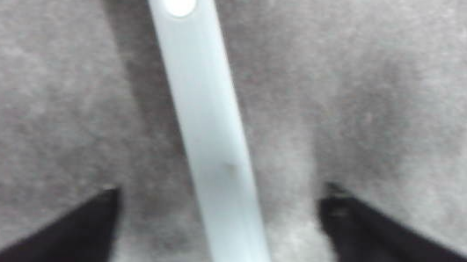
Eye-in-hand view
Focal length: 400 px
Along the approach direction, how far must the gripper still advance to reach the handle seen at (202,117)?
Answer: 1.0 cm
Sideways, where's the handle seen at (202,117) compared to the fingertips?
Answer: 0.7 cm to the left
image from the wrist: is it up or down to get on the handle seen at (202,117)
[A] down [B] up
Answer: [B]
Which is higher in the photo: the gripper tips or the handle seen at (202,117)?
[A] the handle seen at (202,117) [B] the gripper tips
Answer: [A]
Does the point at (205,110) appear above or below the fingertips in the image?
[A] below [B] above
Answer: [B]
